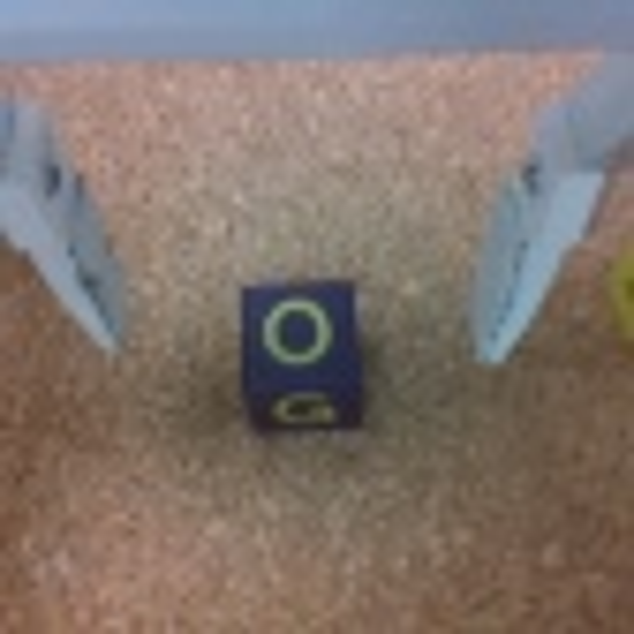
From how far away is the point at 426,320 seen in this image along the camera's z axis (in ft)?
0.88

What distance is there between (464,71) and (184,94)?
0.11 m

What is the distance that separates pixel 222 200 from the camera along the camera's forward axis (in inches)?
11.62

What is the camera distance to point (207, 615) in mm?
230

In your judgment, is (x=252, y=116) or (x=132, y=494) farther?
(x=252, y=116)

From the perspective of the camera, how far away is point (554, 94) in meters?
0.31

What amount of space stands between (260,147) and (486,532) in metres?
0.16

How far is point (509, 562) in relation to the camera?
0.763ft

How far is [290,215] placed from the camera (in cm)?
29.1

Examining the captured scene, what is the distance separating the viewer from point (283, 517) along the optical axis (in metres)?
0.24

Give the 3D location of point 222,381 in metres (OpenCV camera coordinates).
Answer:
(-0.034, 0.021, 0.261)

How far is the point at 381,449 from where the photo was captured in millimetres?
249

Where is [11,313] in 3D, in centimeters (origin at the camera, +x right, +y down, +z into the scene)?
(-10.8, -0.2, 27.5)

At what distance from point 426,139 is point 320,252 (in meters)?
0.06

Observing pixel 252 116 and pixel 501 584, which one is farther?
pixel 252 116

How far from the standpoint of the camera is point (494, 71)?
31.8 centimetres

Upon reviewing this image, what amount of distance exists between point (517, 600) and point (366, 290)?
10.9 centimetres

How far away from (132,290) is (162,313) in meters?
0.01

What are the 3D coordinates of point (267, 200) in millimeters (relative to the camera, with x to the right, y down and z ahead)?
(-21, -44, 294)

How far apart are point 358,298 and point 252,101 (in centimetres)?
9.8
